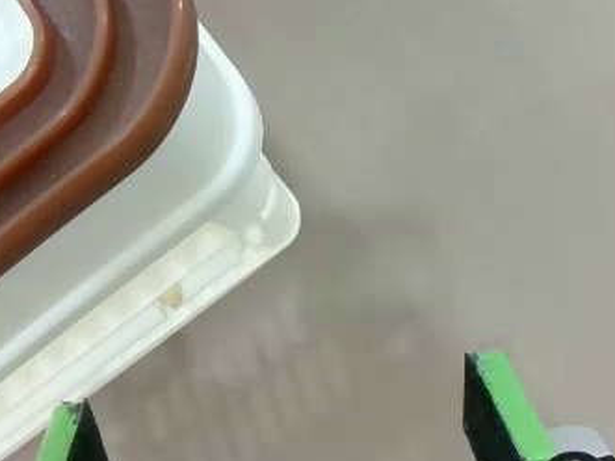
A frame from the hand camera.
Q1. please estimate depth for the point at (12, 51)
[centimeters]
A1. around 25 cm

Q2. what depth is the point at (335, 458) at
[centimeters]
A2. around 24 cm

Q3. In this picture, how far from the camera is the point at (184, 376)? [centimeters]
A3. around 24 cm

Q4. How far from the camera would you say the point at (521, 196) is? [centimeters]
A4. around 26 cm

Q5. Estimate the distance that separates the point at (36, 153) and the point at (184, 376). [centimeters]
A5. around 15 cm

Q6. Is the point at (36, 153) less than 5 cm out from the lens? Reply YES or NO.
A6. NO

